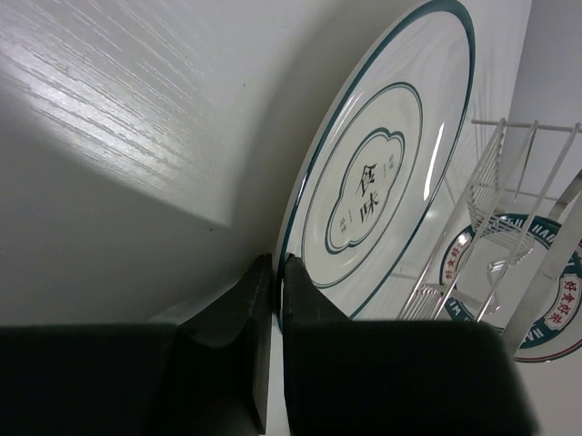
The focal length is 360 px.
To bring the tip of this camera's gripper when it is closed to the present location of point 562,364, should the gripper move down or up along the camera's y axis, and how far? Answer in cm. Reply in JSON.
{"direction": "down", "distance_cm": 22.3}

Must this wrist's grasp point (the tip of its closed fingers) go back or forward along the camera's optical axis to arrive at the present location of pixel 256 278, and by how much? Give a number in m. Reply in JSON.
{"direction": "back", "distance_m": 0.035}

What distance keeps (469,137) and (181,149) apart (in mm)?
344

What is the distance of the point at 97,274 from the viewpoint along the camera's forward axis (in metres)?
0.09

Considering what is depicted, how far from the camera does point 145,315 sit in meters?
0.11

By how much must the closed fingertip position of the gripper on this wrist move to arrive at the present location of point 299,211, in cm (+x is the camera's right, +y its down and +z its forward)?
(0.9, -2.2, 0.1)

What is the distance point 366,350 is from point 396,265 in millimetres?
325

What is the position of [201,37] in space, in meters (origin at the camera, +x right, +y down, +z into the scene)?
(-0.022, -0.044, 0.085)

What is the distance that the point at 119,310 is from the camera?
0.328 ft

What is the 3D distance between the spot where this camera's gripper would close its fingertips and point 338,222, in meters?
0.05

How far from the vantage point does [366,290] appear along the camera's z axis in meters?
0.29

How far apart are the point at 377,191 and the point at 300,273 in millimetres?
116

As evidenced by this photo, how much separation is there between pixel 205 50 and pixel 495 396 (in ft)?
0.29

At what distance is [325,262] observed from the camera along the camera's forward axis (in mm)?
199

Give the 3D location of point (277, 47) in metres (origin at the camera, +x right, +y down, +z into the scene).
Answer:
(-0.005, -0.051, 0.106)

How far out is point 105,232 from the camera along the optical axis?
0.09m

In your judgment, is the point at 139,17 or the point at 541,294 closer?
the point at 139,17

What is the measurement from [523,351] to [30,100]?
22.33 inches

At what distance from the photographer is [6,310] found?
0.08 m

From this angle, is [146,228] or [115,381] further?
[146,228]

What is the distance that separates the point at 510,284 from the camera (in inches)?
18.45

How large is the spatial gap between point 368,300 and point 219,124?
25.6 centimetres

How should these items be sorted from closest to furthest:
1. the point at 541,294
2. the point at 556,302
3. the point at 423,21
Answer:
the point at 423,21, the point at 541,294, the point at 556,302

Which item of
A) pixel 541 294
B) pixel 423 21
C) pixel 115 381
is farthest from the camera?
pixel 541 294

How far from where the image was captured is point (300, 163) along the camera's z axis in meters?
0.14

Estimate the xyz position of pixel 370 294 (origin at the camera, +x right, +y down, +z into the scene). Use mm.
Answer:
(67, 67, 314)

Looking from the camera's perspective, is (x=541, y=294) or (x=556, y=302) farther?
(x=556, y=302)
